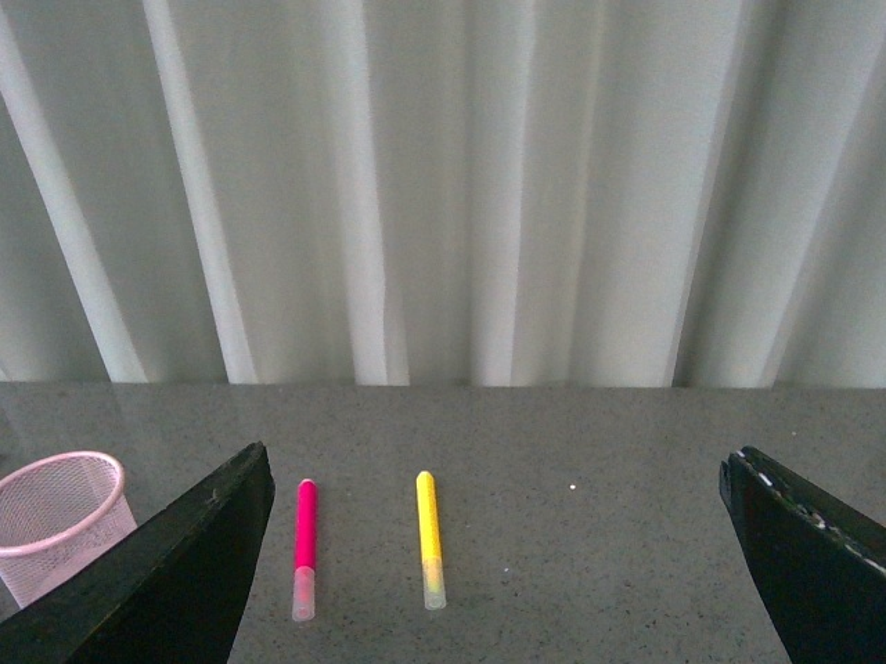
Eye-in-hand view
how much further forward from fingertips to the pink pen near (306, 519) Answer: 242mm.
